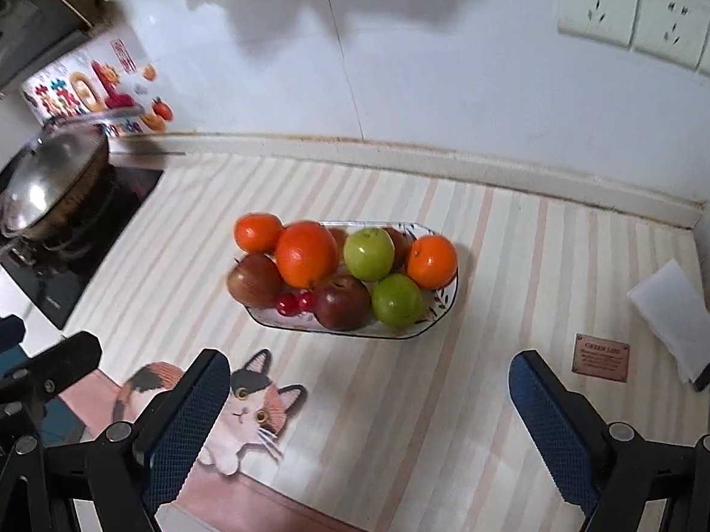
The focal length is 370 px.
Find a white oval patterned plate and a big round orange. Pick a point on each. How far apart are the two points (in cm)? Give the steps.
White oval patterned plate: at (439, 302), depth ≈ 41.9 cm
Big round orange: at (308, 256), depth ≈ 42.3 cm
Offset across the image ≈ 15.8 cm
Depth offset = 42.3 - 41.9 = 0.4 cm
Total distance = √(offset across the image² + depth offset²) = √(15.8² + 0.4²) = 15.8 cm
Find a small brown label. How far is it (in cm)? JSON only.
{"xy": [596, 356], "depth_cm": 36.0}
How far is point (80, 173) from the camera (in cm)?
51.6
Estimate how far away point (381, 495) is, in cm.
32.1
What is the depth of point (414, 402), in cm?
37.5
